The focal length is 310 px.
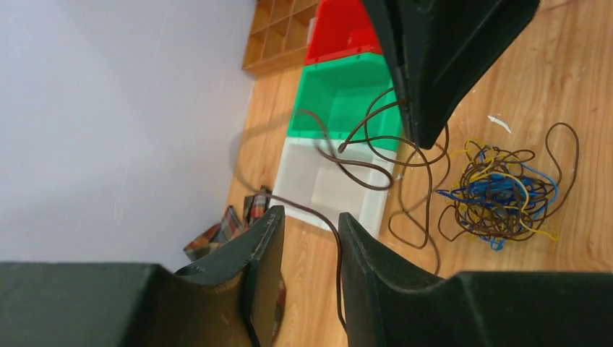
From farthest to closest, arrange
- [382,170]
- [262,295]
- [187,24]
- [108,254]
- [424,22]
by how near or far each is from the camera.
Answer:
[187,24]
[108,254]
[382,170]
[424,22]
[262,295]

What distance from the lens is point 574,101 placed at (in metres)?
0.305

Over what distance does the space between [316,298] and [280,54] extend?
473mm

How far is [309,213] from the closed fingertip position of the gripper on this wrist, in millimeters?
302

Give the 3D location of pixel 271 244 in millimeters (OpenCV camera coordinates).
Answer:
(-14, 23, 106)

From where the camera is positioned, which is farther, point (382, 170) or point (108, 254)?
point (108, 254)

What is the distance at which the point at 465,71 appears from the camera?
0.148 meters

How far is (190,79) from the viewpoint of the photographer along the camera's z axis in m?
0.698

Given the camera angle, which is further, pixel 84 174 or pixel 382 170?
pixel 84 174

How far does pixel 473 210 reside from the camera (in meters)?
0.323

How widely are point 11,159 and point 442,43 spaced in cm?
68.7

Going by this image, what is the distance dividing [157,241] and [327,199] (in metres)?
0.416

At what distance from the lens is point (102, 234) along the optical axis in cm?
61.8

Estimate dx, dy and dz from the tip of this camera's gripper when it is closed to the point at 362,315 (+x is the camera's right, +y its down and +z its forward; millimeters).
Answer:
(13, 14, -76)

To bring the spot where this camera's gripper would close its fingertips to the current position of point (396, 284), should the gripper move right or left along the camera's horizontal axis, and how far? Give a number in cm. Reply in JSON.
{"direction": "right", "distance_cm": 1.9}

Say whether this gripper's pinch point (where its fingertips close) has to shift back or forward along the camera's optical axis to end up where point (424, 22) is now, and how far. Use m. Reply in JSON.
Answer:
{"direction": "back", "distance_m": 0.030}

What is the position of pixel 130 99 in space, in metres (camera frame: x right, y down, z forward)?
(-0.367, -0.156, 0.626)

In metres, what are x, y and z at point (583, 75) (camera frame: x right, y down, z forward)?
(0.267, -0.100, 0.304)

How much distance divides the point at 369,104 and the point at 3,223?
2.114 ft

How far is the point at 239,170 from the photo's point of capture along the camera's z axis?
76.6 cm

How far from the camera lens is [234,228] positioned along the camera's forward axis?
706mm

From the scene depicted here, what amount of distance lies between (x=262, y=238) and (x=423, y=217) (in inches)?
13.25

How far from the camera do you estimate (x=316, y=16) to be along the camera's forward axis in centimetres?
51.6

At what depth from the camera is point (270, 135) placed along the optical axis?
2.276 ft

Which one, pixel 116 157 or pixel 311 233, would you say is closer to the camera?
pixel 311 233

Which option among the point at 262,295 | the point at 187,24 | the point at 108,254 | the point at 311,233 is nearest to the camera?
the point at 262,295

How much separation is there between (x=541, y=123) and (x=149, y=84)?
0.677 meters
